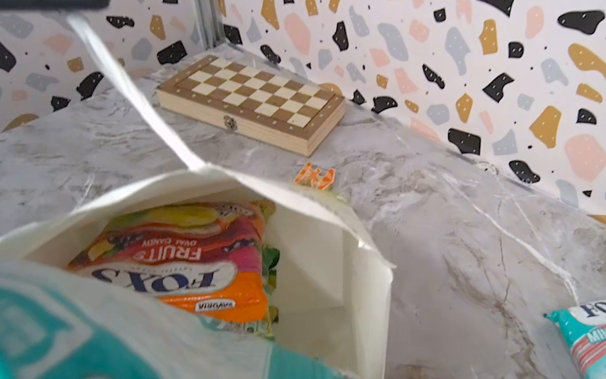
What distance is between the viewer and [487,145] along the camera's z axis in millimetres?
612

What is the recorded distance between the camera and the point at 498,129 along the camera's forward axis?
589 millimetres

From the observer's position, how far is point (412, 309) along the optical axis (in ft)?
1.385

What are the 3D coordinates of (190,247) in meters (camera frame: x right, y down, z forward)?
(-0.074, 0.040, 0.328)

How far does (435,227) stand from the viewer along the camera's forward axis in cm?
50.9

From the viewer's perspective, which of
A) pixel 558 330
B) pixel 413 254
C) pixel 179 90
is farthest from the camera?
pixel 179 90

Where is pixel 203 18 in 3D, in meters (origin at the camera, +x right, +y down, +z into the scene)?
(-0.167, -0.288, 0.889)

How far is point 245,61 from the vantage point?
81.2 cm

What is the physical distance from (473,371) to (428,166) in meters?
0.300

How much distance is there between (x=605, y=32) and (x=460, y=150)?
0.827 ft

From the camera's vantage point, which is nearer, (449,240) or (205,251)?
(205,251)

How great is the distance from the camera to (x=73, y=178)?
0.600 meters

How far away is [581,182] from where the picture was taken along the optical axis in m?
0.529

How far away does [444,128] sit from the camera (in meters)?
0.655

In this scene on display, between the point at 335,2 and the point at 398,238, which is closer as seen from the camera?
the point at 398,238

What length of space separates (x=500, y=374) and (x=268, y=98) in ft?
1.559

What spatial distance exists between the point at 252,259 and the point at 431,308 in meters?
0.207

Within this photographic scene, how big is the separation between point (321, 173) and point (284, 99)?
13.9 centimetres

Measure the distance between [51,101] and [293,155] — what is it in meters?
0.400

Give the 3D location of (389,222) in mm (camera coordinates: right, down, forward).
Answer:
(108, 38, 520)

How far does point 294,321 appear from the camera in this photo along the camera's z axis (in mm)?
422

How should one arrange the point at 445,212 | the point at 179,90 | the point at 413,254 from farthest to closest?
the point at 179,90
the point at 445,212
the point at 413,254

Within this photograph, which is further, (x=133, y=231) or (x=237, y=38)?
(x=237, y=38)
